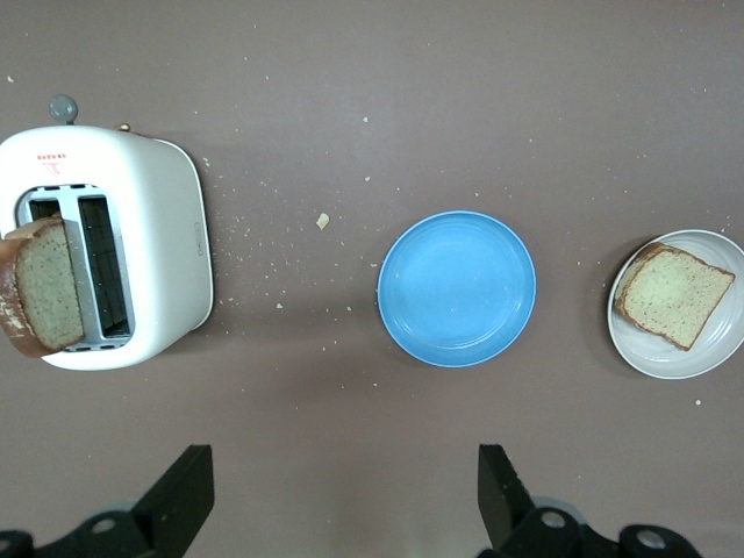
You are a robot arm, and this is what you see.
As viewed by the camera, the gripper fingers sit, relative to the blue plate at pixel (456, 287), on the left.
the on-screen vertical direction for getting the blue plate at pixel (456, 287) to the toaster is up
To reach the toaster, the blue plate at pixel (456, 287) would have to move horizontally in the image, toward the left.
the blue plate at pixel (456, 287) is the destination; in depth from the camera, the toaster goes farther
